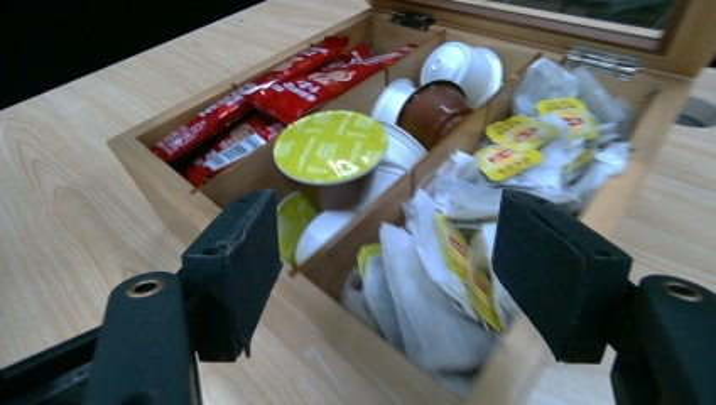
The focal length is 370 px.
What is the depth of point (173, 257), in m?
0.237
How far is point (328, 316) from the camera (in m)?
0.120
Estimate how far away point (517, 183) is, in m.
0.177
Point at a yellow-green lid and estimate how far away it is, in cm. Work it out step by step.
Position in the image: (330, 147)
Edge pixels: (274, 147), (385, 147)
Size in the image = 385 - 274 = 111 px
Actual size ~ 5.2 cm
Distance from the camera = focal length * actual size / size in the image = 370 * 5.2 / 111 = 17.3 cm
